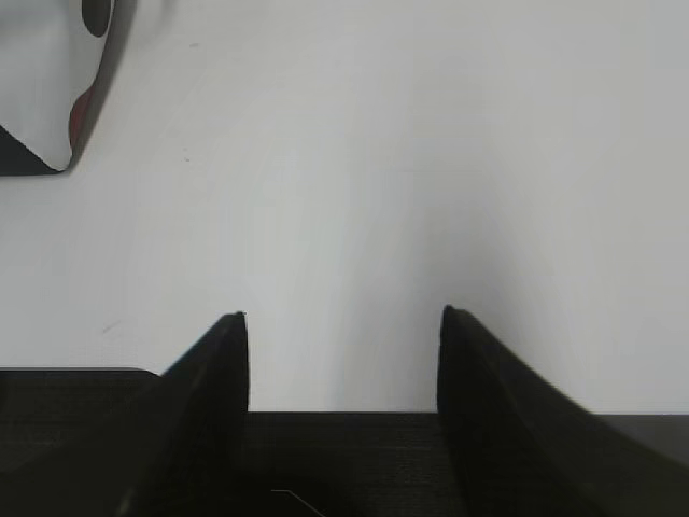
Next, the distance between pixel x=72, y=156 and pixel x=642, y=95. Measure in inches. -> 15.4 in.
What's the depth of pixel x=483, y=481 in this frame? Measure in inches. -> 3.6 in.
Would you say pixel x=98, y=207 sits under 20 in away from the camera? (Y/N) -> Y.
If I'm looking through this camera, how far away is pixel x=284, y=24? Measure in inches. -> 15.9 in.
